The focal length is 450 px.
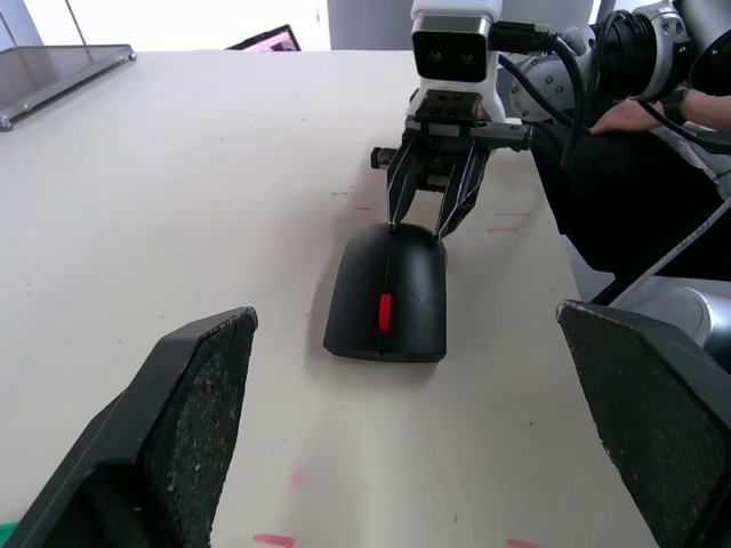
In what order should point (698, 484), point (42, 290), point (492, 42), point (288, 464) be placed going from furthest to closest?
point (42, 290), point (492, 42), point (288, 464), point (698, 484)

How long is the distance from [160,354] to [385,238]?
175 mm

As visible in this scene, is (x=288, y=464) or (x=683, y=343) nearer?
(x=683, y=343)

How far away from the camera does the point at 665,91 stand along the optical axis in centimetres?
34.0

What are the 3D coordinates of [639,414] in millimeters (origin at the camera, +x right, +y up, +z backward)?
(46, -24, -74)

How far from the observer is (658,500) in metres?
0.070

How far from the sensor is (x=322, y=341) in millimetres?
237

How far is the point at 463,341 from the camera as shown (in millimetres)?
232

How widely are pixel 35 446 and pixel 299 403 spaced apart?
0.392 ft

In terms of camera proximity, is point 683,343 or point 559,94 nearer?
point 683,343

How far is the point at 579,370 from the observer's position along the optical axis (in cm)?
9.5

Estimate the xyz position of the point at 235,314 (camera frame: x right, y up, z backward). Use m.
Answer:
(-0.027, -0.009, -0.094)

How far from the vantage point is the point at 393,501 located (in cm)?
17.0

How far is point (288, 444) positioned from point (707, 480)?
0.160 meters

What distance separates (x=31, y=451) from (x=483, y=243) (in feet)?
0.875

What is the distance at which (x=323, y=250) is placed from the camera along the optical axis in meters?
0.297

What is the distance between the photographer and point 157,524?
0.060m

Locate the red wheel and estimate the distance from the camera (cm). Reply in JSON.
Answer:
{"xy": [384, 311], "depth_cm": 20.7}
